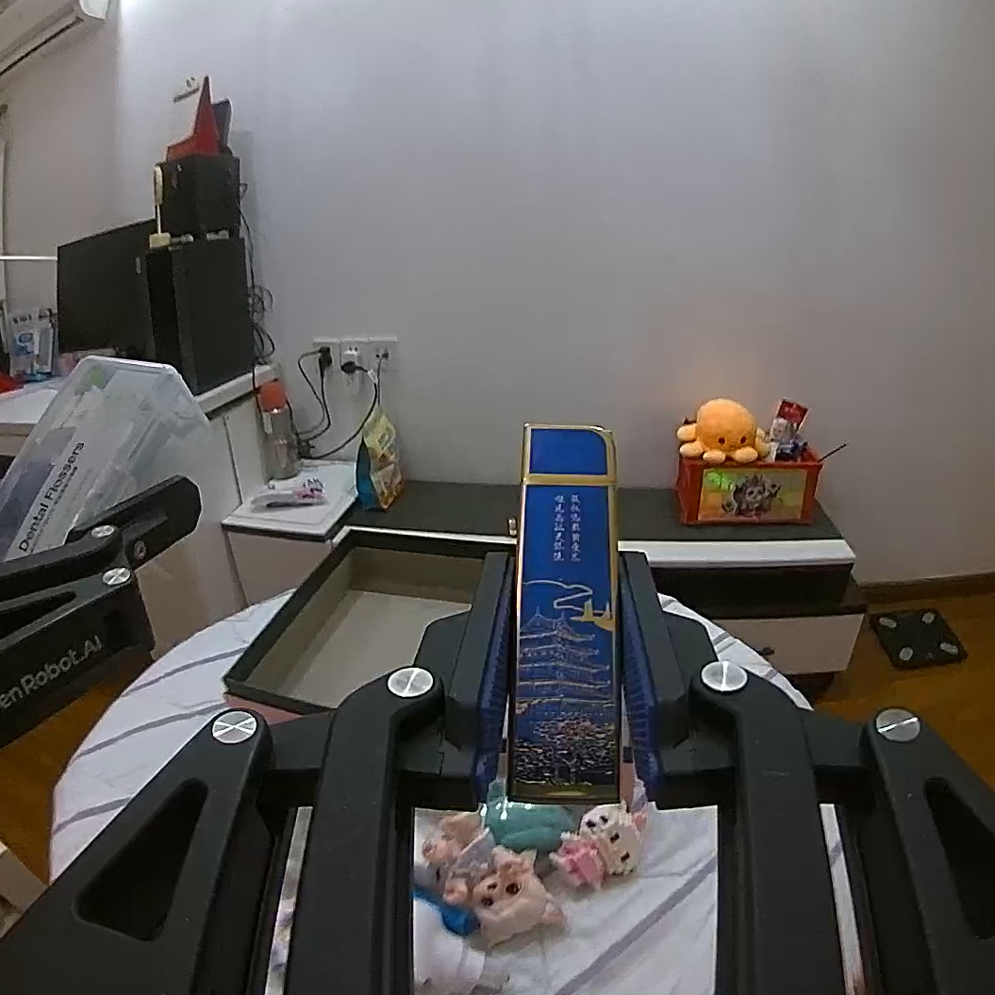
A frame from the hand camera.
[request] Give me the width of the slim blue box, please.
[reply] 1.8 centimetres
